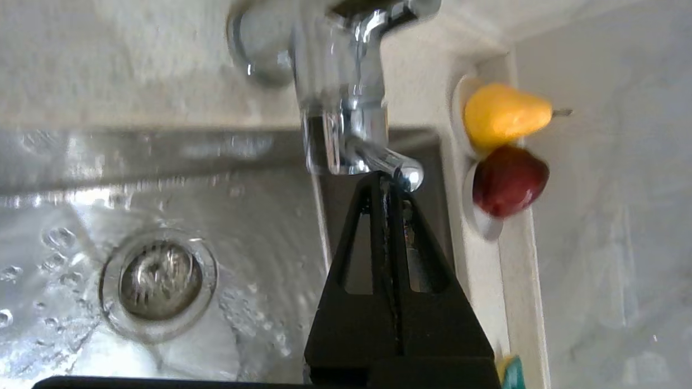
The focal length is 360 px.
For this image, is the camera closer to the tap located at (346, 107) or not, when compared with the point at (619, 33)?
yes
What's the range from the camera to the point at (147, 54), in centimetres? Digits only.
18.9
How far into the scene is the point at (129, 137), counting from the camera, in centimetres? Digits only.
19.7
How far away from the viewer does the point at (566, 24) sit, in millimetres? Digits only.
452
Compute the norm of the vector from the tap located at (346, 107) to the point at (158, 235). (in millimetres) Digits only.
299
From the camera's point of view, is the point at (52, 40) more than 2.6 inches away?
yes
